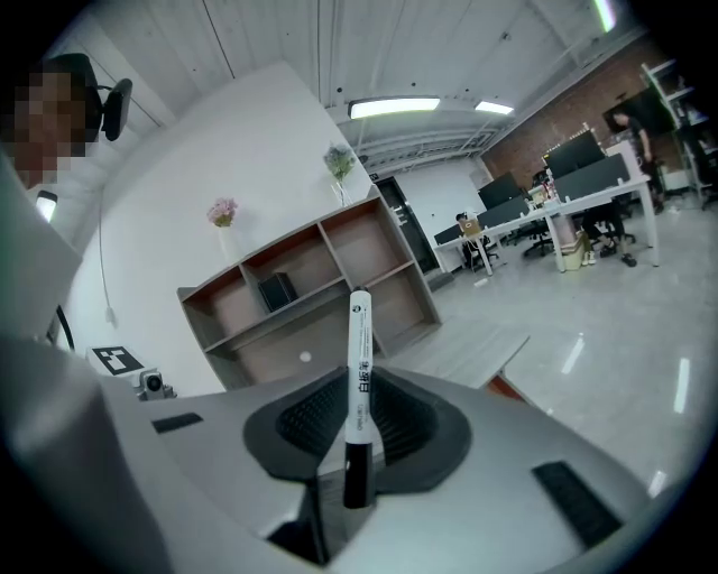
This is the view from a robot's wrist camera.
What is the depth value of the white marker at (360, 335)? Approximately 113 mm
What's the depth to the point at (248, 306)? Approximately 613 mm
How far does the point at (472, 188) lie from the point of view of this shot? Approximately 3270 mm
